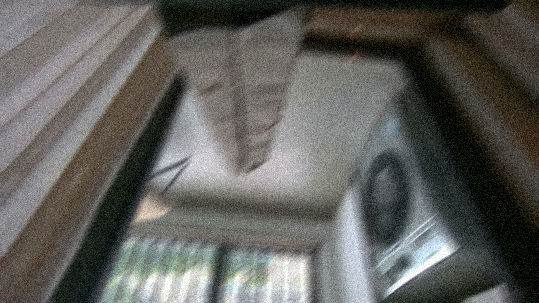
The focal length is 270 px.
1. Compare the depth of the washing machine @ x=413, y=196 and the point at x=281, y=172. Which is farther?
The point at x=281, y=172
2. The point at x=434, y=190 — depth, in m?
Approximately 1.01 m
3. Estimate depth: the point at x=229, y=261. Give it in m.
Approximately 2.09 m
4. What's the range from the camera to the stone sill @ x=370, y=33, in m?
Approximately 1.15 m
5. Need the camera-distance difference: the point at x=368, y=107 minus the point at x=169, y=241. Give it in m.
Approximately -0.69 m
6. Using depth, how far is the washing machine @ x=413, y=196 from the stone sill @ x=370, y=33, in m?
Approximately 0.70 m
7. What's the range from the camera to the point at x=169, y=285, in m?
Approximately 1.94 m
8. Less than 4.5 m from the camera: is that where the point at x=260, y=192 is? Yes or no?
Yes
